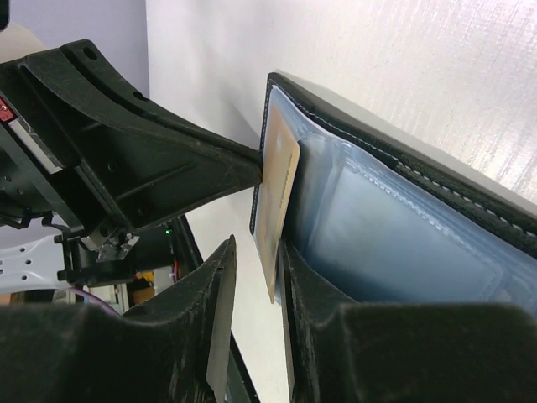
Operator: Give the sideways direction in the photo in which the card holder at pixel (379, 226) must be moved to align with the gripper.
Robot: Left
Operator: so is the tan-gold credit card at pixel (282, 149) more than 3.1cm from the fingertips in a straight line or what?
Robot: Yes
Operator: To reach the tan-gold credit card at pixel (282, 149) in this image, which way should the card holder at pixel (379, 226) go vertically?
Robot: Up
